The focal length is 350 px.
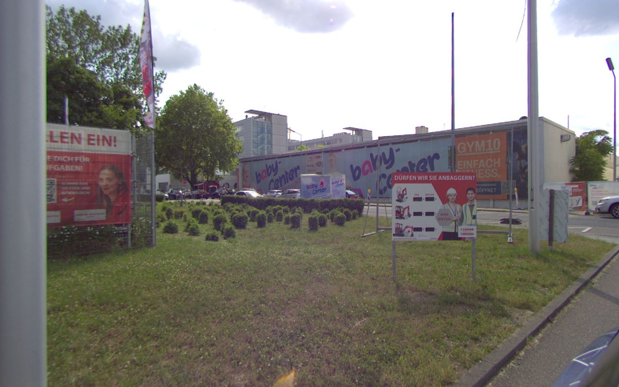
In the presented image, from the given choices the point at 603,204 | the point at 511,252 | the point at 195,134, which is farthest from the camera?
the point at 195,134

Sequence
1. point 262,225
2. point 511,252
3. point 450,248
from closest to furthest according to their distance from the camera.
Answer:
point 511,252, point 450,248, point 262,225

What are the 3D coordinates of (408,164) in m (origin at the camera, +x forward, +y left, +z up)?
(39.08, -11.17, 3.13)

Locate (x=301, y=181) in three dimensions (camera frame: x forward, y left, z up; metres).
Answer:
(25.40, 0.59, 0.88)

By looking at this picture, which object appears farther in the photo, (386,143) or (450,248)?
(386,143)

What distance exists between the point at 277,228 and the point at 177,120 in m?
56.6

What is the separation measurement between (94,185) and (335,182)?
59.8 ft

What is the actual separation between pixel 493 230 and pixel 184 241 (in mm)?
9496

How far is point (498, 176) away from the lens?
106ft

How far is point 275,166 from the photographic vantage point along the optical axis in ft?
189

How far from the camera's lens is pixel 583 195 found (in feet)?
72.4

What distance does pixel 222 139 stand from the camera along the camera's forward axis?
2692 inches

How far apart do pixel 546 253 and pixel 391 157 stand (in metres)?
34.7

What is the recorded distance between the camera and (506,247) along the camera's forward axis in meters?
8.00

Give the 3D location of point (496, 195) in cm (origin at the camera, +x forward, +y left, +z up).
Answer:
(3242, -1737, -12)

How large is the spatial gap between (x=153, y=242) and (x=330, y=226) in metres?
6.60

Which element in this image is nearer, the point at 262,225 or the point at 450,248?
the point at 450,248

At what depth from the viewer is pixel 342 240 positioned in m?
9.61

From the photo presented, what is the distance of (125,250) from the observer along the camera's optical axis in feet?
21.2

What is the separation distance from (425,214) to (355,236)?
4898 mm

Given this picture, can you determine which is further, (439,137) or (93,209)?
(439,137)

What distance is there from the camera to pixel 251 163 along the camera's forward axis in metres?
63.2

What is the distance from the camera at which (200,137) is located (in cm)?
6490
